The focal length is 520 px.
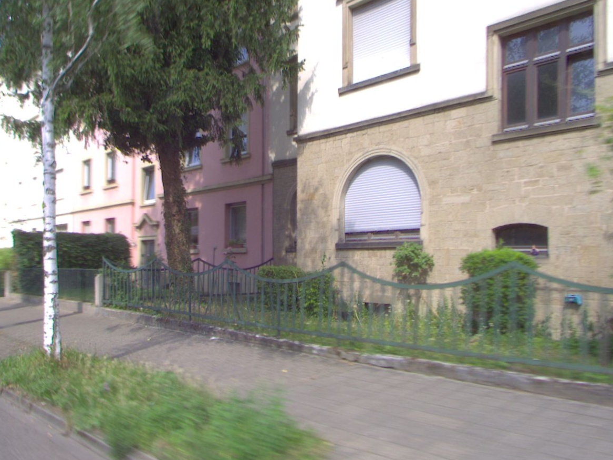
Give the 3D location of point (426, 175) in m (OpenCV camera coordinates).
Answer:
(2.50, -1.09, 11.12)

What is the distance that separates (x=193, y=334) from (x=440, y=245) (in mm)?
5285

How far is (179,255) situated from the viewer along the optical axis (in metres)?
13.1

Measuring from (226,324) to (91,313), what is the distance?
4.49 meters

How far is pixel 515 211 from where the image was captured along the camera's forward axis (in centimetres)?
986

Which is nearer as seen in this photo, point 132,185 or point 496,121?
point 496,121

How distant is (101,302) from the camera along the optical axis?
1257cm

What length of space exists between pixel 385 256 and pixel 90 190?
794 inches

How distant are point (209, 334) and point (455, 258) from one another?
16.7 ft

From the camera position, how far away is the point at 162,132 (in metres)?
12.4

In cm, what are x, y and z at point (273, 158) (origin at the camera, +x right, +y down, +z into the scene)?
(-111, -228, 1724)

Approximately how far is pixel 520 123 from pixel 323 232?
504 cm

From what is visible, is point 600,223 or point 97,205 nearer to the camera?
point 600,223

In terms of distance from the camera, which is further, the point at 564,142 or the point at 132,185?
the point at 132,185

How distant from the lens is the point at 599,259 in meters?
8.90

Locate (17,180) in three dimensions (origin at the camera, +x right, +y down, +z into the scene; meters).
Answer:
(-20.32, -3.39, 34.89)

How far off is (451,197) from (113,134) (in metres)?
6.98

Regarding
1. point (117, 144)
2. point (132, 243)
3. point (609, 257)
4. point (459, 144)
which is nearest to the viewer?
point (609, 257)

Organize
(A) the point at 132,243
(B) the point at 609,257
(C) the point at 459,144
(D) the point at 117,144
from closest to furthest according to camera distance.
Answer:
(B) the point at 609,257, (C) the point at 459,144, (D) the point at 117,144, (A) the point at 132,243

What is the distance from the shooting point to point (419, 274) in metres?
10.9

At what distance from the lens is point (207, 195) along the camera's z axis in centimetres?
1966

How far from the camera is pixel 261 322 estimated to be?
10.3m

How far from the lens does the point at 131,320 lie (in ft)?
37.6
